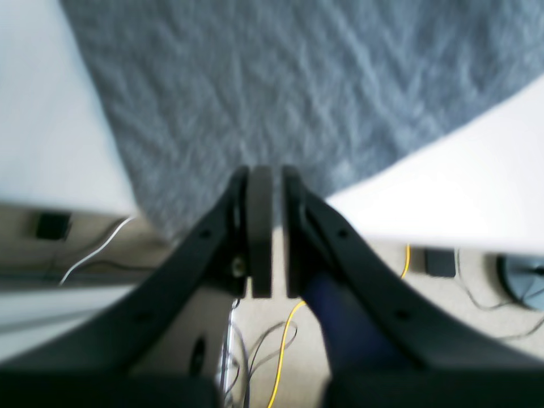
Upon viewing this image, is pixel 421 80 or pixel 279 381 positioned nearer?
pixel 421 80

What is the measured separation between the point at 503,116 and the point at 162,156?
0.688 feet

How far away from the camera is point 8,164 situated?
0.611 ft

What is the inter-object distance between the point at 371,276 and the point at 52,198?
0.626ft

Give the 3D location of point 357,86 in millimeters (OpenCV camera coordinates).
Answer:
(51, -70, 187)

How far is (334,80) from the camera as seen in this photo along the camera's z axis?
187mm

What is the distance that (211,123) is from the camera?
184mm

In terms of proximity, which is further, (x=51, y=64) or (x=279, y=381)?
(x=279, y=381)

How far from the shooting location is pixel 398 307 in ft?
0.197

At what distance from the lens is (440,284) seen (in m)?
0.891

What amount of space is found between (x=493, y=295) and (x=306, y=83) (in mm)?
983

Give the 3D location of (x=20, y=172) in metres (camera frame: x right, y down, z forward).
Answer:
(-0.150, -0.019, 0.186)

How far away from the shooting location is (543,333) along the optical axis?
86.4cm

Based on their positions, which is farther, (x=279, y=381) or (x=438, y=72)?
(x=279, y=381)

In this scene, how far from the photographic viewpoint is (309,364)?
85.2cm

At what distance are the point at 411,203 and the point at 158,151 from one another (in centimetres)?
15.0

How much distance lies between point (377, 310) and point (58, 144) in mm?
204

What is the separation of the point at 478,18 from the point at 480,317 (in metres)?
0.929

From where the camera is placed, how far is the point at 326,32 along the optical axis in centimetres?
19.2

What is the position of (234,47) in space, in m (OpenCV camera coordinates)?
(-0.023, -0.096, 0.190)

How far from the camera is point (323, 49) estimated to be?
190 millimetres
